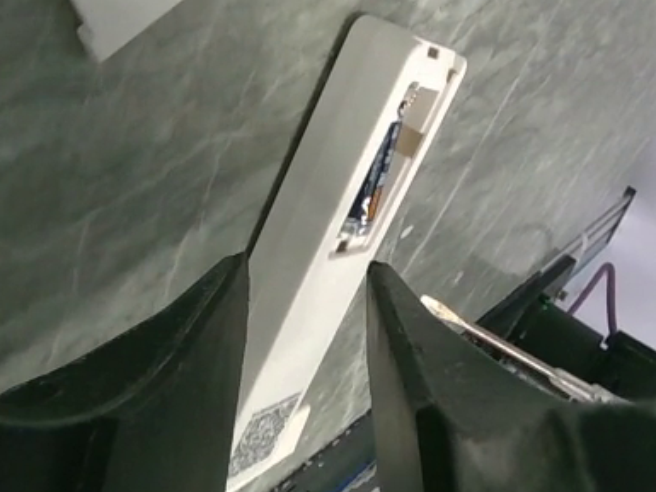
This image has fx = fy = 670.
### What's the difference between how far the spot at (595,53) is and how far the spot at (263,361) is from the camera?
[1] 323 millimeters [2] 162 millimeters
[2] 162 millimeters

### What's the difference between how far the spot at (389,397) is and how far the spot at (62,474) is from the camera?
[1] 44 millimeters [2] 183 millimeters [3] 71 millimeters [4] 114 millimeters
[1] 44 millimeters

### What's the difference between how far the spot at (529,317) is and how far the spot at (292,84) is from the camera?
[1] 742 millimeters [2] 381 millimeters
[2] 381 millimeters

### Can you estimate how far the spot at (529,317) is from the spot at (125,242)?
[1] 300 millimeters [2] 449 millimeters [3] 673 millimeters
[2] 449 millimeters

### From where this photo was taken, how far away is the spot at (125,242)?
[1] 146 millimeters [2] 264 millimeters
[1] 146 millimeters

